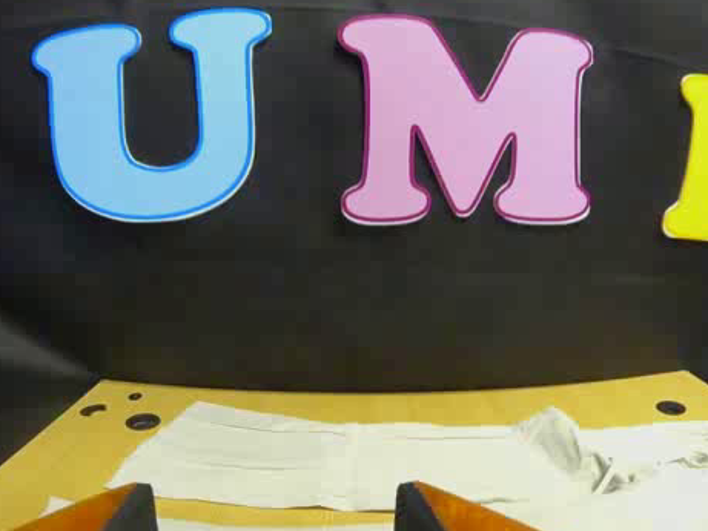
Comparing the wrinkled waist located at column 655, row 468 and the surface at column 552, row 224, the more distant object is the surface at column 552, row 224.
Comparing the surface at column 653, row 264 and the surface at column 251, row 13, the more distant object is the surface at column 653, row 264.
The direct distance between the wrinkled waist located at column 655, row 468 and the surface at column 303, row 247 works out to 57.4 cm.
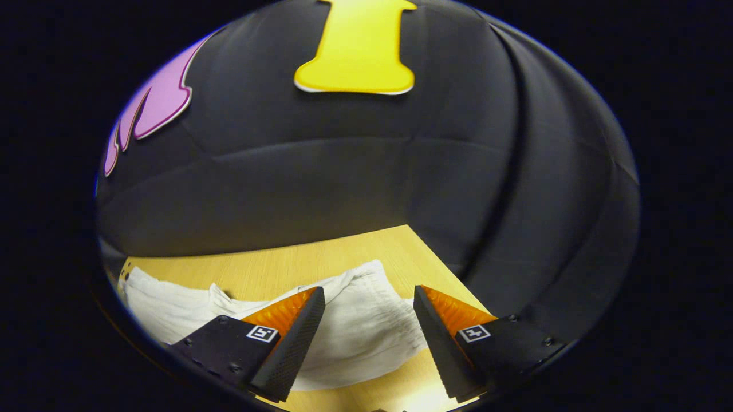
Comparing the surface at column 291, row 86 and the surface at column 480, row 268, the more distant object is the surface at column 480, row 268.
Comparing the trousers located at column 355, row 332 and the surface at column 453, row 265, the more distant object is the surface at column 453, row 265.
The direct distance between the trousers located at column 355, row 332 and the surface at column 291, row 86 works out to 33.8 cm.
